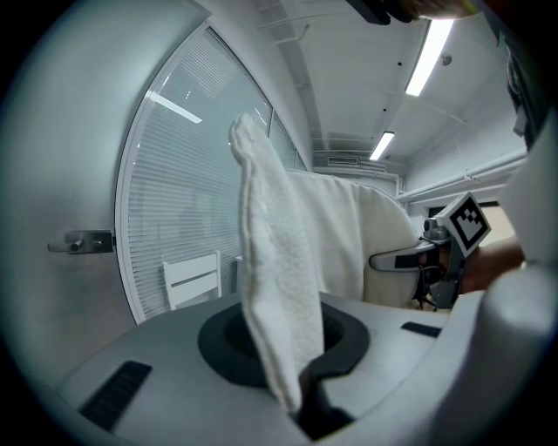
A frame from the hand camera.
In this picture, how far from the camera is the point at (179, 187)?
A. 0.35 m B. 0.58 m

B

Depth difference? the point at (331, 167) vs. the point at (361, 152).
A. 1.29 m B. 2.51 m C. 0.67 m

C

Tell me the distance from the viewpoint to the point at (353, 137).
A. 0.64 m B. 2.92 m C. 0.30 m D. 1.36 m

B

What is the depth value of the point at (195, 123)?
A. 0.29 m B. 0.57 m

B

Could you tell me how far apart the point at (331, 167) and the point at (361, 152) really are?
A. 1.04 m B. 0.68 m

A

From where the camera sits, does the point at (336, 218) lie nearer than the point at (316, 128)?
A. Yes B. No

A

